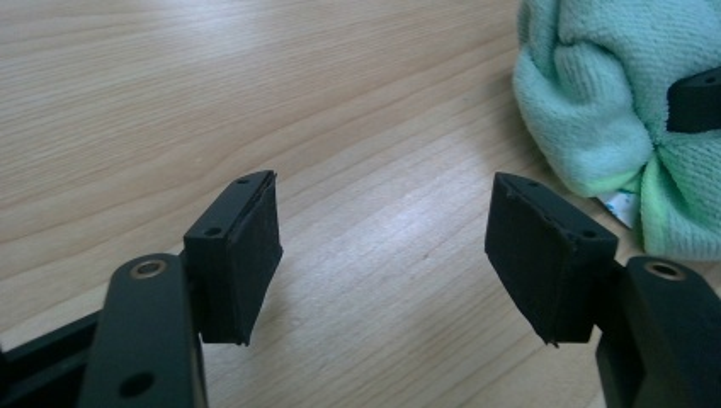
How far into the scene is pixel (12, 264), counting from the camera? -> 0.116 meters
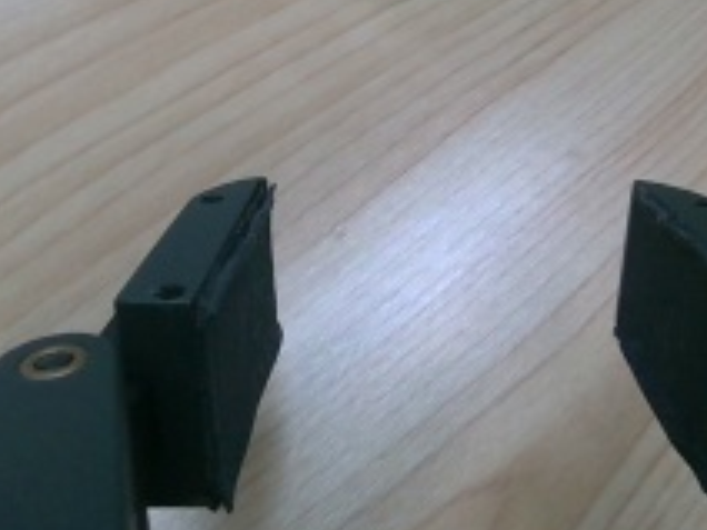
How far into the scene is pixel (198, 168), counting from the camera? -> 0.146 meters
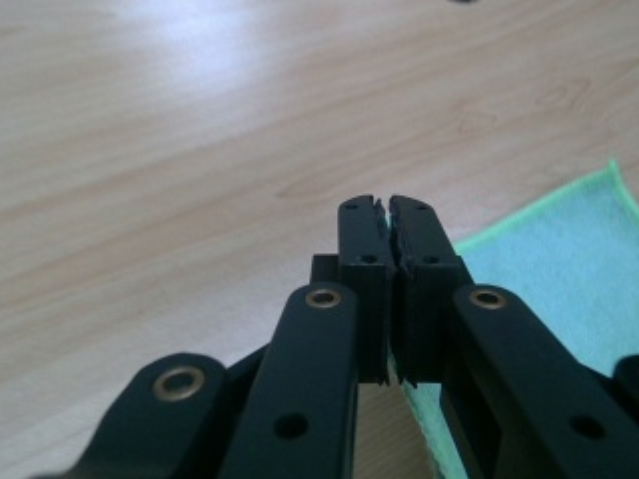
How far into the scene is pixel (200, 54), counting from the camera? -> 0.275 meters
